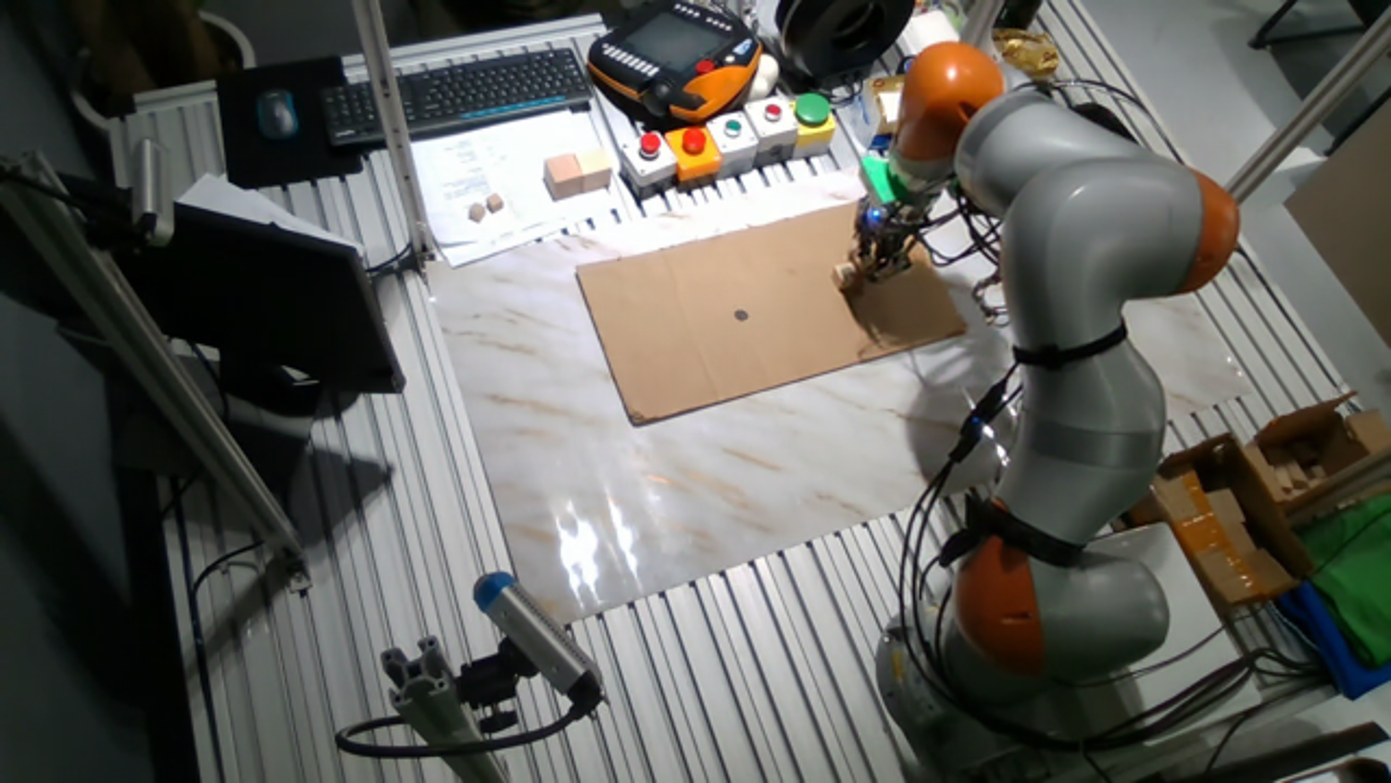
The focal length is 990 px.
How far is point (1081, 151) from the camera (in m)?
1.001
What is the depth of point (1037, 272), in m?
0.893
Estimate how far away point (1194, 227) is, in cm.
87.8
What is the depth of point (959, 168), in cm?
111.2
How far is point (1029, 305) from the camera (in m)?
0.915
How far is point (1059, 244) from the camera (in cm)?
87.7
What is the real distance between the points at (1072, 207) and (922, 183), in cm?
47.0
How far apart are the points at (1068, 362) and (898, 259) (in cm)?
59.1
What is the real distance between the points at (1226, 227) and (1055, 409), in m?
0.222
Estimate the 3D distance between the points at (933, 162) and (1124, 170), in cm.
40.4
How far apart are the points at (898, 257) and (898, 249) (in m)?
0.013
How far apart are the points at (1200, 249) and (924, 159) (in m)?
0.456
